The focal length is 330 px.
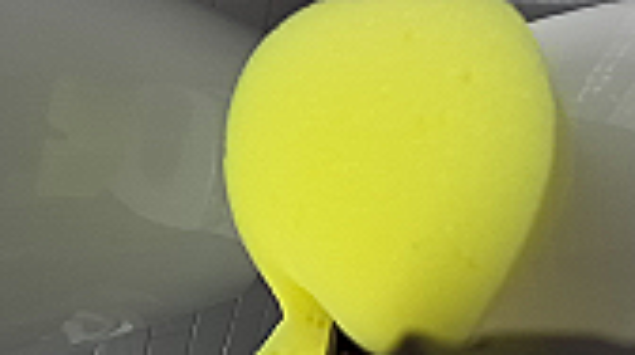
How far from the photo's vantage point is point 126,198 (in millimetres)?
289

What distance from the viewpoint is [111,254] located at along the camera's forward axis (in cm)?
29.7

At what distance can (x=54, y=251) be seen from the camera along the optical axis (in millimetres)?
263

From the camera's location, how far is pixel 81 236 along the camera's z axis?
27.5 centimetres

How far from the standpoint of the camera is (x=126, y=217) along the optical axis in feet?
0.97

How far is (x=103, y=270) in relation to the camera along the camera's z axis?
0.30 meters

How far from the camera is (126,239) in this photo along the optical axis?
30.1 centimetres
